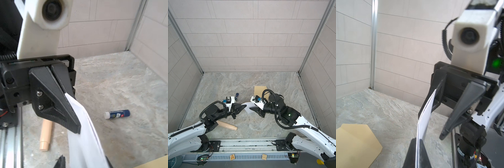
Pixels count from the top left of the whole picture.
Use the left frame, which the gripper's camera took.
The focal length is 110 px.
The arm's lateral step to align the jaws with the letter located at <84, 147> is 0.3cm to the right.
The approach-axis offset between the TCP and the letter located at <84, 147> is 1.5cm.
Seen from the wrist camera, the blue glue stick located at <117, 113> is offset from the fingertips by 13.9cm to the right.
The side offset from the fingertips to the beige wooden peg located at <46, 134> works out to 11.2cm to the left.
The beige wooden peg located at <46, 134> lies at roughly 35.9cm from the camera.
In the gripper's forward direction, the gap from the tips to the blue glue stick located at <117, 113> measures 29.5cm.
